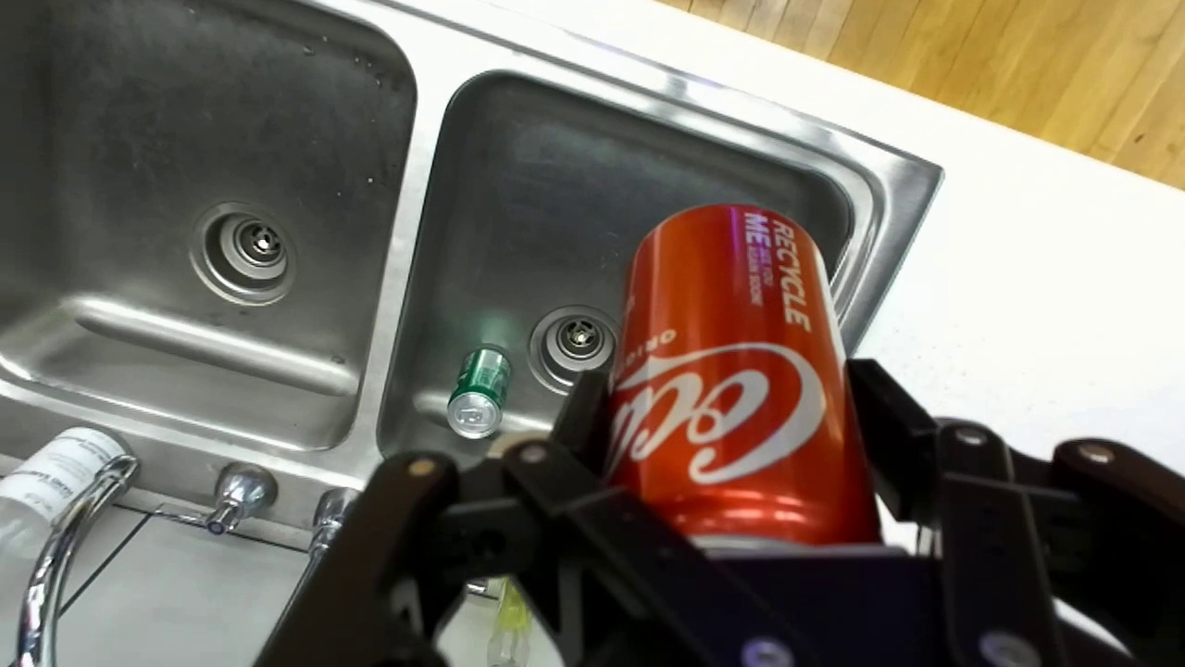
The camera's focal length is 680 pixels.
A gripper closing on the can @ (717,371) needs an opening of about 51 millimetres.
